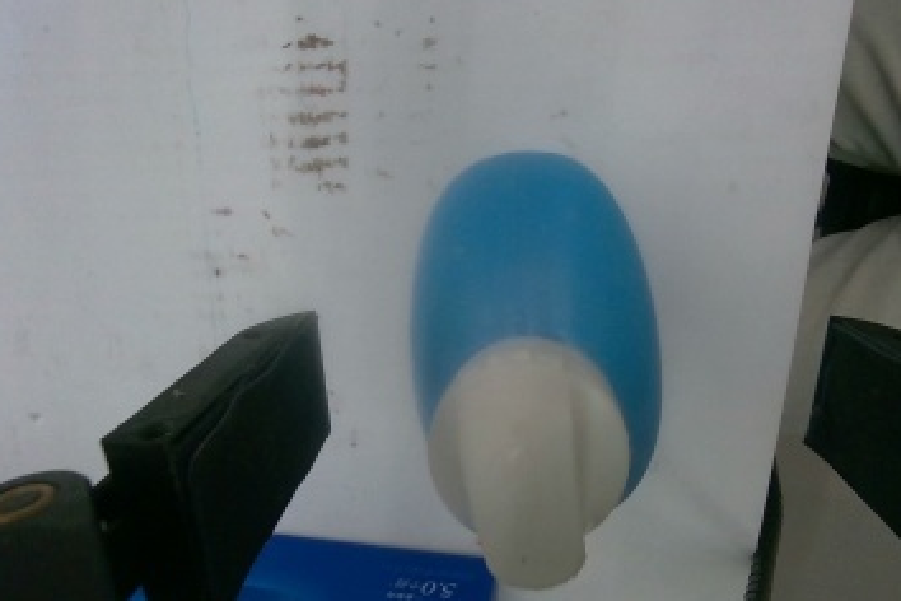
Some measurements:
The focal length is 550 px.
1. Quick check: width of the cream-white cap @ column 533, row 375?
~0.031m
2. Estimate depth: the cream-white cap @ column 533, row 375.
~0.088m
